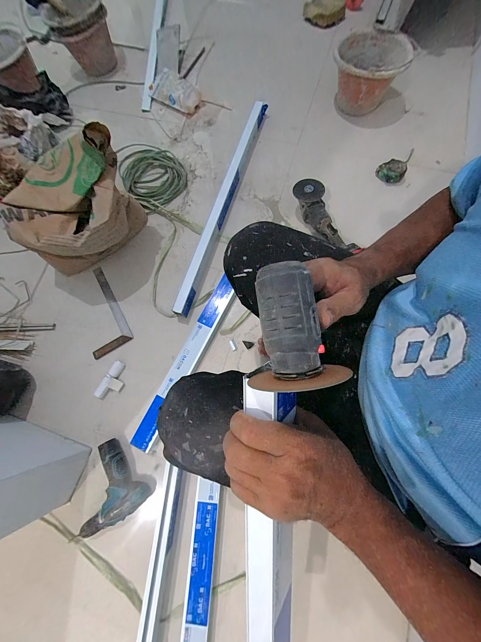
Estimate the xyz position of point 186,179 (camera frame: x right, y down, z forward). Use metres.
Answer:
(-0.209, -0.542, 0.944)

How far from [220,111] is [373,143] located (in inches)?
25.79

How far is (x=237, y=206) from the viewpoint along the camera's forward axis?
2.952 ft

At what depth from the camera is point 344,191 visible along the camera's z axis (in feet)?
3.751

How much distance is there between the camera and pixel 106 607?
59.3cm

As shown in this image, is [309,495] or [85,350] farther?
[85,350]

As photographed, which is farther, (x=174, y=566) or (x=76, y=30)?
(x=76, y=30)

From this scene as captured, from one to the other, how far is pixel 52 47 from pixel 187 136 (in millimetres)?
858

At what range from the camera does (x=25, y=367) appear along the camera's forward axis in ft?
2.558

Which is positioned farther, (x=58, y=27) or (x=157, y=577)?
(x=58, y=27)

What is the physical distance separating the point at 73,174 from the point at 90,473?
32.42 inches

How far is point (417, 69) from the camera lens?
977 millimetres

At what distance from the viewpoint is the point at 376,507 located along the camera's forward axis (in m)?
0.226

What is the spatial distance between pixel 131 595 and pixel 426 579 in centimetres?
74.4

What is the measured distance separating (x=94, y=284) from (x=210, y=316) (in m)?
0.441

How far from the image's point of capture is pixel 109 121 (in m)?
1.071

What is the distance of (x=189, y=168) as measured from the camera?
964 millimetres

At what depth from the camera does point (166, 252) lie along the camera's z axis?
0.854 m

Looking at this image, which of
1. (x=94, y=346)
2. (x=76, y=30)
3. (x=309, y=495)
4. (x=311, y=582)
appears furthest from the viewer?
(x=76, y=30)

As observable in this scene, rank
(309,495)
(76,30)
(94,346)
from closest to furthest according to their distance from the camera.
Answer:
(309,495) → (94,346) → (76,30)

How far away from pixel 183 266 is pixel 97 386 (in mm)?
460

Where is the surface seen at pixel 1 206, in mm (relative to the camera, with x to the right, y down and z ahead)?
(-623, -300, 642)

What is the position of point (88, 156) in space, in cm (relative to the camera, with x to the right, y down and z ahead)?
(-39.4, -42.5, 63.8)
